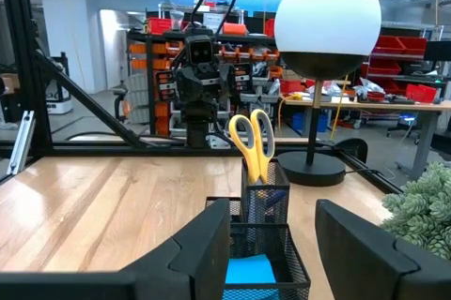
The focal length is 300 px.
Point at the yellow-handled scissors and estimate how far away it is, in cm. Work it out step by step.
Position in the image: (257, 157)
Endpoints: (247, 117), (267, 179)
Apparent size = √((267 - 247)² + (179 - 117)²) = 65 px
Real size ≈ 8.4 cm
Distance from the camera = focal length · real size / apparent size = 300 · 8.4 / 65 = 38.8 cm
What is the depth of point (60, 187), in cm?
54.5
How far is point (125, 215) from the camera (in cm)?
46.6
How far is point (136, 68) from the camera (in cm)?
264.0
